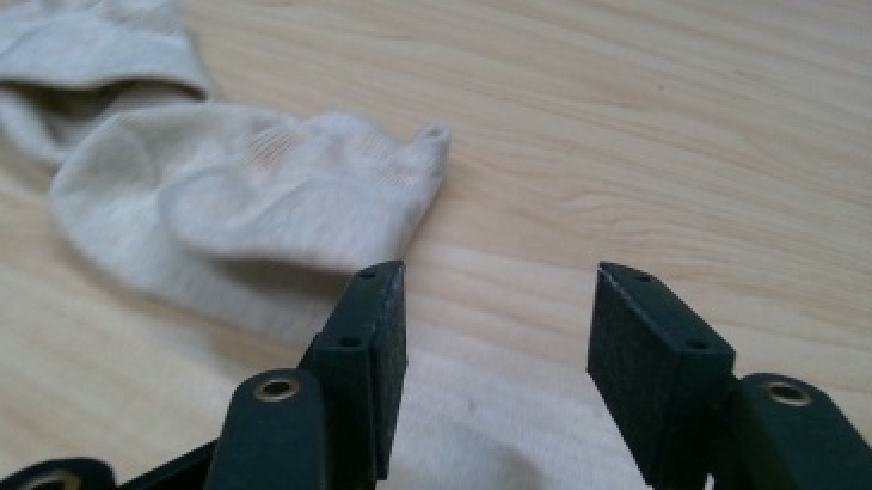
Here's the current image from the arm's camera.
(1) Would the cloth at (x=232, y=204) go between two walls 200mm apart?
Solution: yes
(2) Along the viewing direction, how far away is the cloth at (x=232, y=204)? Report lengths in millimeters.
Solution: As far as I can tell, the cloth at (x=232, y=204) is 131mm from the camera.
